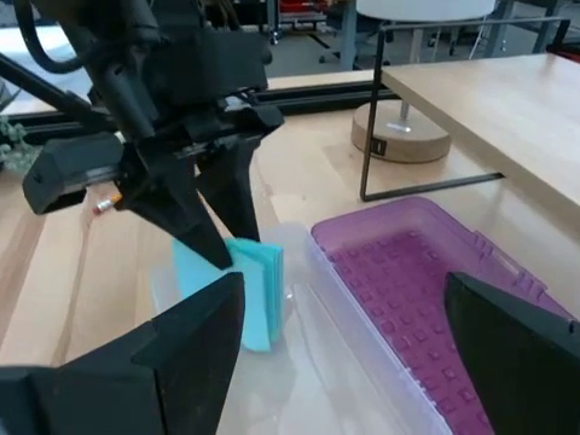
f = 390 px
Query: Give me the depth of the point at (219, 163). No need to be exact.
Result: ~28 cm.
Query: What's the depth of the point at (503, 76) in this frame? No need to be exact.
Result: ~34 cm.
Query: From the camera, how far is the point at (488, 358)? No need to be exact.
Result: ~8 cm.
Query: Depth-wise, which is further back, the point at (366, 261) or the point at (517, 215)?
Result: The point at (517, 215).
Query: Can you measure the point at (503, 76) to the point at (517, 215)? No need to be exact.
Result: ~16 cm.
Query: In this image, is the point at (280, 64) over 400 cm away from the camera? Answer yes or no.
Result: No.
